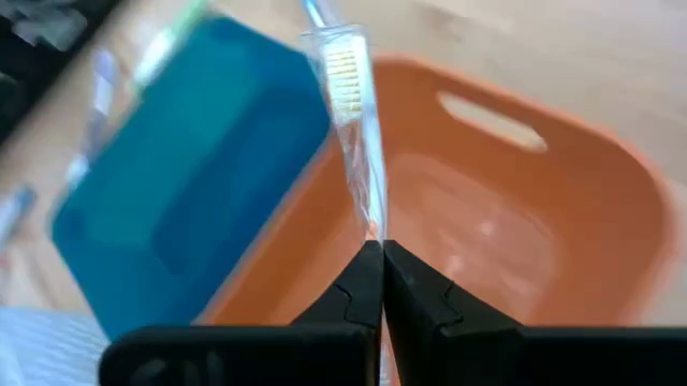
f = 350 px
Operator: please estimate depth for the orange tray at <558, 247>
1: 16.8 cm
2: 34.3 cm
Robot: 1
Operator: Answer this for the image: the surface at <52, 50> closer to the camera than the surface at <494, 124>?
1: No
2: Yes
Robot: 1
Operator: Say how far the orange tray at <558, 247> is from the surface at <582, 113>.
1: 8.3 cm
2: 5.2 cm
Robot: 1
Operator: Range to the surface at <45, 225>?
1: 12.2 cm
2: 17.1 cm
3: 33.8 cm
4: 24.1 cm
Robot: 3
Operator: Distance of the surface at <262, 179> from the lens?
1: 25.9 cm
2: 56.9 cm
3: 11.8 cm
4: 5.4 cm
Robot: 1
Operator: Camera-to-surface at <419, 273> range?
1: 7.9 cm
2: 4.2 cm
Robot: 1
